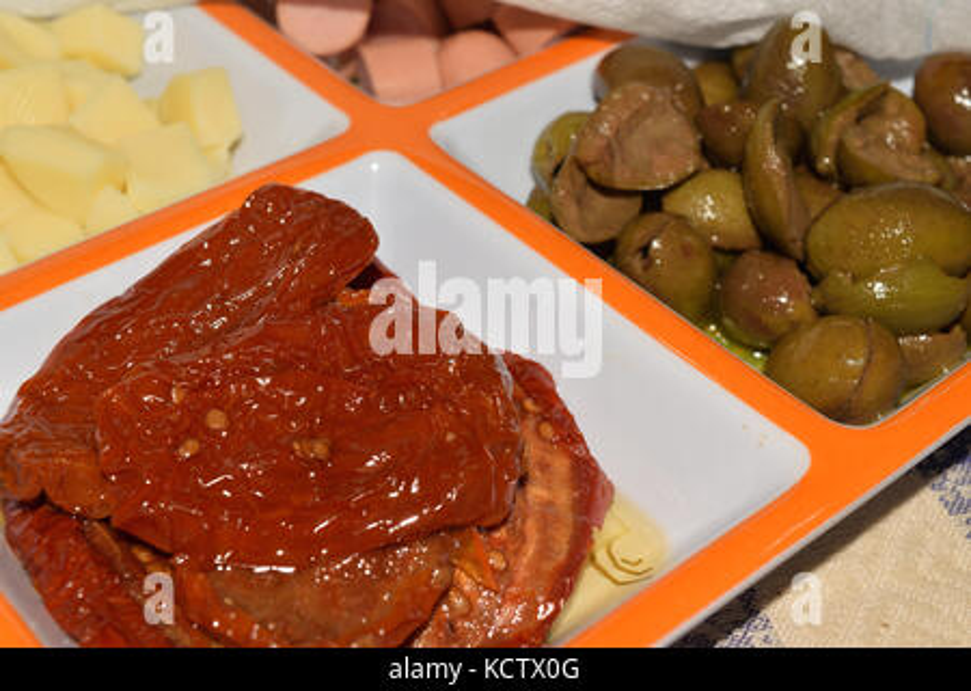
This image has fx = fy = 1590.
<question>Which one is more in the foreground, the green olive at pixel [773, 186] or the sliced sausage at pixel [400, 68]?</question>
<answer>the green olive</answer>
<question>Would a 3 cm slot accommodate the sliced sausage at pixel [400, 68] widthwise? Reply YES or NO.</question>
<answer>YES</answer>
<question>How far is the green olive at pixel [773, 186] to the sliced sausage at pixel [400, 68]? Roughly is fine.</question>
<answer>8 cm</answer>
